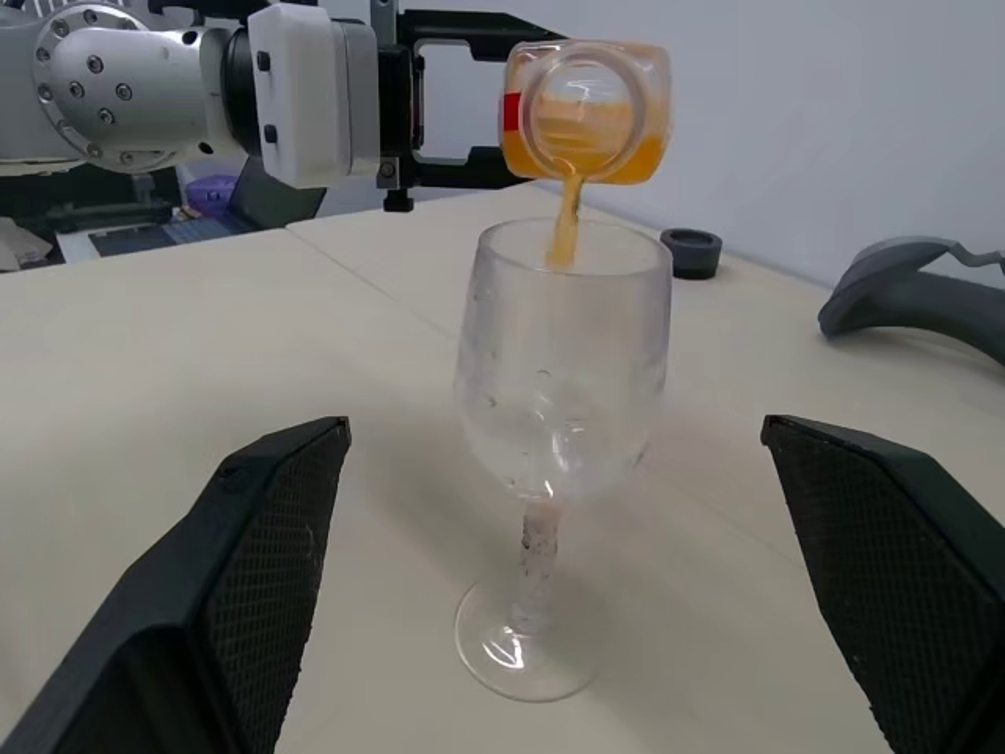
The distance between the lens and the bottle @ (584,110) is 17.3 cm.
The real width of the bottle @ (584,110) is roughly 4.9 cm.
